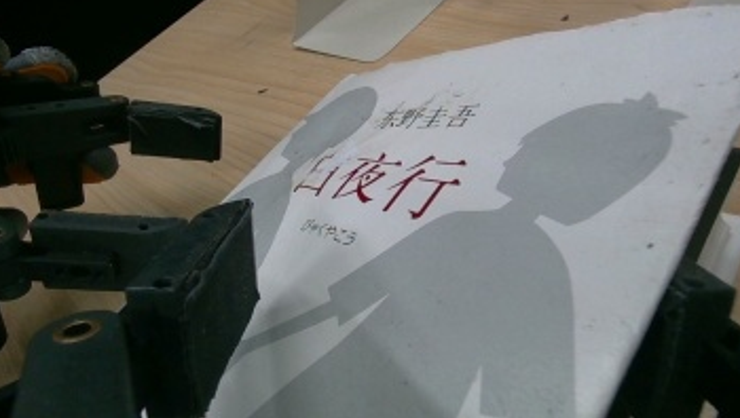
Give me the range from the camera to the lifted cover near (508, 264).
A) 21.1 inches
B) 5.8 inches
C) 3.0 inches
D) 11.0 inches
C) 3.0 inches
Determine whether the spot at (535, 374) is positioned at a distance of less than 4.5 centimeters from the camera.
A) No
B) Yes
A) No
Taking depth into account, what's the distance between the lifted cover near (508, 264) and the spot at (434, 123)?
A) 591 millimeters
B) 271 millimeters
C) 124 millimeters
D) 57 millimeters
D) 57 millimeters
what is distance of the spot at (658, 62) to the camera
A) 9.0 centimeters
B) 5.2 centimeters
A) 9.0 centimeters
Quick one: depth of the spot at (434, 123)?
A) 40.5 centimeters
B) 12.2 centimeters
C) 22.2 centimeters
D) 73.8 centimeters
B) 12.2 centimeters
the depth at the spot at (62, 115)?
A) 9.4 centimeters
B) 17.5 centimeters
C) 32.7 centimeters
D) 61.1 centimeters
B) 17.5 centimeters
